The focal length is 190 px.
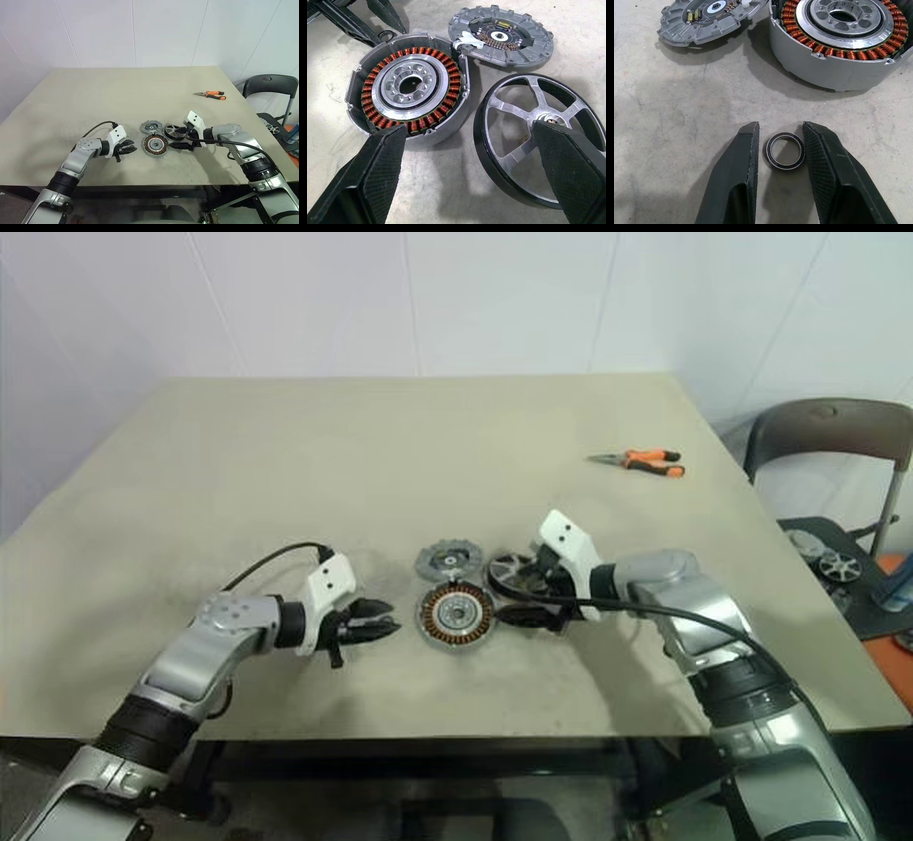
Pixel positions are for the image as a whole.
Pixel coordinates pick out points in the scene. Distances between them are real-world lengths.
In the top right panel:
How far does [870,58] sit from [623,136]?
0.480 ft

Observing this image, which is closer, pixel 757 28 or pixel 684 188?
pixel 684 188

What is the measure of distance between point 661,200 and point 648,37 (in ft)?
0.398

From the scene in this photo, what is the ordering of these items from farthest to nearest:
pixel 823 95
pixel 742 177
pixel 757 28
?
pixel 757 28 → pixel 823 95 → pixel 742 177

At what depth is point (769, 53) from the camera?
0.430ft

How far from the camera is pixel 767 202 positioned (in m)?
0.087

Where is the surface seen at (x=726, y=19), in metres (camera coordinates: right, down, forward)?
(-0.024, -0.060, 0.117)

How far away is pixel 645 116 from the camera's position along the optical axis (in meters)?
0.109

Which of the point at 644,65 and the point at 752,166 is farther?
the point at 644,65

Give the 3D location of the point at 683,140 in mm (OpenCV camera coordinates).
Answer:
(-45, 15, 102)

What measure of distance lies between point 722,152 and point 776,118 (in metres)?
0.036

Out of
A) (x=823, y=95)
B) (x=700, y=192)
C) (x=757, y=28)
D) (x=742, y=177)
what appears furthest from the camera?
(x=757, y=28)

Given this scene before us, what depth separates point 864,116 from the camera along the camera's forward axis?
0.351 ft

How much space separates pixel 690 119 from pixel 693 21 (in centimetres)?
7.8

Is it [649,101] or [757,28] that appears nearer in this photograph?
[649,101]

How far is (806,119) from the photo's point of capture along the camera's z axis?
4.21 inches

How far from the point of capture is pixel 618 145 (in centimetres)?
10.1

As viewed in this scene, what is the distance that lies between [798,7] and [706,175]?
116 millimetres

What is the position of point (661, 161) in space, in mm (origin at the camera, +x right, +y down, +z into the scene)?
(-55, 26, 97)

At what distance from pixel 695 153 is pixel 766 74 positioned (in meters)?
0.066

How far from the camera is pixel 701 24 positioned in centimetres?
12.9

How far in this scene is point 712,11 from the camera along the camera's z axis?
0.443 ft

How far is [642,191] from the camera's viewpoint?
90mm
